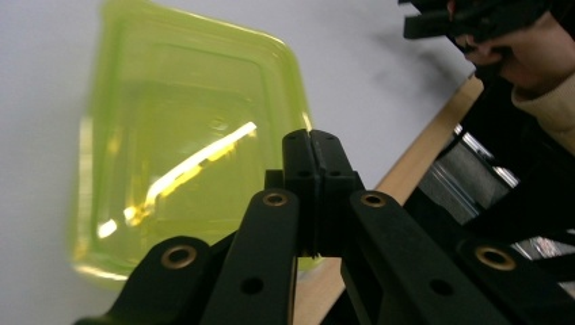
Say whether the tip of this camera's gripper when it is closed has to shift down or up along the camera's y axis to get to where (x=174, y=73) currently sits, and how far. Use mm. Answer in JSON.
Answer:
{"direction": "up", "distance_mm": 67}

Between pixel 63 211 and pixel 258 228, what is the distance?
0.131 m

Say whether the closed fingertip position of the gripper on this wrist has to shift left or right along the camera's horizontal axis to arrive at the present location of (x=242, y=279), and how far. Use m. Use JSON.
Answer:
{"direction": "left", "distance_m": 0.018}

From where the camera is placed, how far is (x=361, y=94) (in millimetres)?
294

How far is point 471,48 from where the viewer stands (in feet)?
1.031

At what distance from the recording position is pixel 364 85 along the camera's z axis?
0.303m

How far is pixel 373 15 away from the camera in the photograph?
0.389 metres

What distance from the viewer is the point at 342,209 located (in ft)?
0.277

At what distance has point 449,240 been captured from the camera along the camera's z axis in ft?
1.189

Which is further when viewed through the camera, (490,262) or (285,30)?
(285,30)

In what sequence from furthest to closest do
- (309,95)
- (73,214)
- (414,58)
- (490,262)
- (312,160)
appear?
1. (414,58)
2. (309,95)
3. (73,214)
4. (312,160)
5. (490,262)

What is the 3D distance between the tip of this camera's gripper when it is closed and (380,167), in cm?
16.0

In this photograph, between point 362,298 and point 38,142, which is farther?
point 38,142

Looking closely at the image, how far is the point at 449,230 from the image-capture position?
371 mm

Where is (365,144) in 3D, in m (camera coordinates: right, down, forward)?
(0.069, -0.017, 0.262)

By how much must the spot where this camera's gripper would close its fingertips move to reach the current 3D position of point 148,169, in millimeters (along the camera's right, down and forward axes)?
(-93, 2, 63)

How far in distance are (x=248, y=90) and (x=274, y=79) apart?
0.031 metres

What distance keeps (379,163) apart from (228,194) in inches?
5.44

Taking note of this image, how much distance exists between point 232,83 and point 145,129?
0.255 feet

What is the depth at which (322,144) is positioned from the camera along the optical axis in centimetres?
10.7

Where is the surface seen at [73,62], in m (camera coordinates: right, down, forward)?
(-0.135, -0.063, 0.184)

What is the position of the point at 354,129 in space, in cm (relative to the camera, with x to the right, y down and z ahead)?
(6.0, -3.0, 26.4)

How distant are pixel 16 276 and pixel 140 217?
0.054 metres

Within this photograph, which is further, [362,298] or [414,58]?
[414,58]

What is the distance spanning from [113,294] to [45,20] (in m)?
0.180

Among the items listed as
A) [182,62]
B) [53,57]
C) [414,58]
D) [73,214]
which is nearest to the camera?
[73,214]

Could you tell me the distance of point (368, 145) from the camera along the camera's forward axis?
0.859ft
